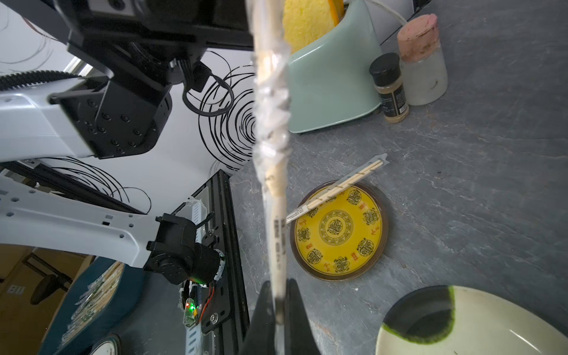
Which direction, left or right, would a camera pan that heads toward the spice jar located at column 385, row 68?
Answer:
Right
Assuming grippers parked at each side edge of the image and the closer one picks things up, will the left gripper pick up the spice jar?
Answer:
No
